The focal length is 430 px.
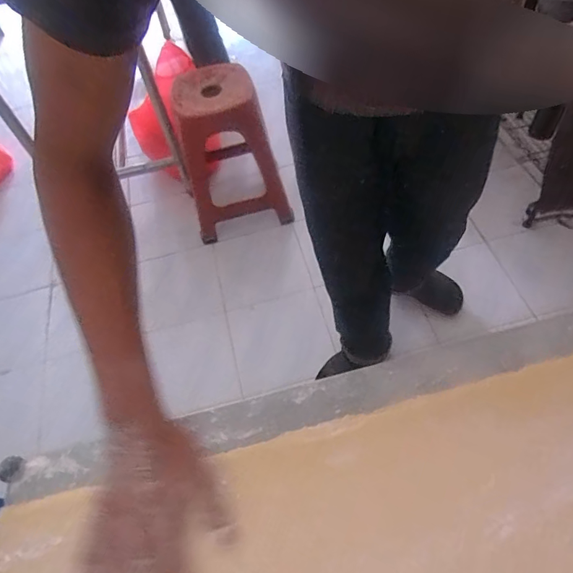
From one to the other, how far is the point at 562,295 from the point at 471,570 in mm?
1235

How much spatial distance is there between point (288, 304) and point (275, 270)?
14.9cm

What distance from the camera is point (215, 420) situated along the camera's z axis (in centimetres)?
43.6

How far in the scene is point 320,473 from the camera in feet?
1.30

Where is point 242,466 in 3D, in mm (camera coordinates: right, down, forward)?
(-41, 168, 403)

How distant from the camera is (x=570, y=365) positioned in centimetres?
42.7

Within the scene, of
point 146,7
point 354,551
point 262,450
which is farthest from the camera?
point 146,7

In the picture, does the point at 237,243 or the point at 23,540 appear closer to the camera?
the point at 23,540

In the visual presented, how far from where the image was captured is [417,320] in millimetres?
1286

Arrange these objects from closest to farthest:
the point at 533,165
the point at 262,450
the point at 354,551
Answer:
the point at 354,551, the point at 262,450, the point at 533,165

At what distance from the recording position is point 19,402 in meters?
1.50

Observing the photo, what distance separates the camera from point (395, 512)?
37.8 cm

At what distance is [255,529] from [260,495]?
0.089ft

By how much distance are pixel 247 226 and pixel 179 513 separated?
132.3 cm

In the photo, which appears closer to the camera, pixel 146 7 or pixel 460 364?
pixel 460 364

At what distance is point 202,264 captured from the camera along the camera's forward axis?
61.21 inches

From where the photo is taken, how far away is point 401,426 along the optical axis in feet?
1.35

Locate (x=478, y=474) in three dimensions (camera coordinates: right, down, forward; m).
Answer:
(0.172, 0.169, 0.387)

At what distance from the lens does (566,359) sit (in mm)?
429

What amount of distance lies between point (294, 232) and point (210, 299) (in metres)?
0.40

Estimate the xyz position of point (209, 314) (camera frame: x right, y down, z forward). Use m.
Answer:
(-0.258, 0.092, 1.439)

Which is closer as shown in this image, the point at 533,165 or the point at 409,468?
the point at 409,468

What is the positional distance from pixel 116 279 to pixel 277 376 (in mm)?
932
